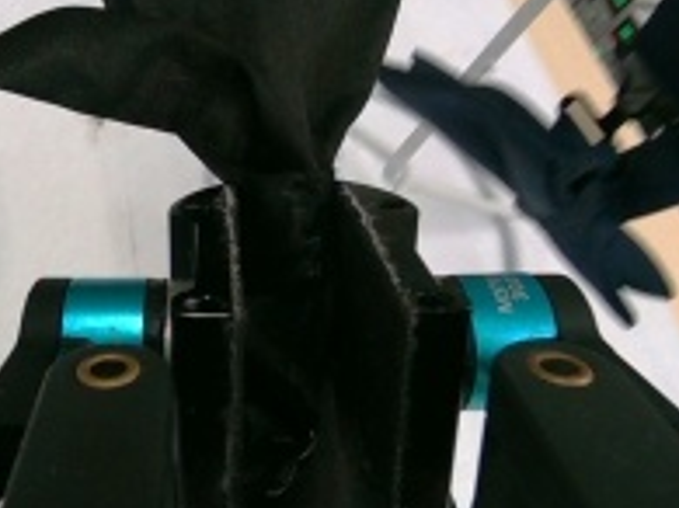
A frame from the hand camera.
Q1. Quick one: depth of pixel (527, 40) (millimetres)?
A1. Approximately 419 mm

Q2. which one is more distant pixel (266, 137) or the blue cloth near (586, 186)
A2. The blue cloth near (586, 186)

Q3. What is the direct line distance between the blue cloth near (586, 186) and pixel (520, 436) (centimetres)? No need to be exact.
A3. Approximately 12 cm

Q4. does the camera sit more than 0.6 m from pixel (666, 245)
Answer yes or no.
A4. No

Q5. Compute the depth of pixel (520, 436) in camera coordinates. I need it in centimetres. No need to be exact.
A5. Approximately 7 cm

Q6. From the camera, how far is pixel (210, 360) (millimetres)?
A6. Approximately 77 mm

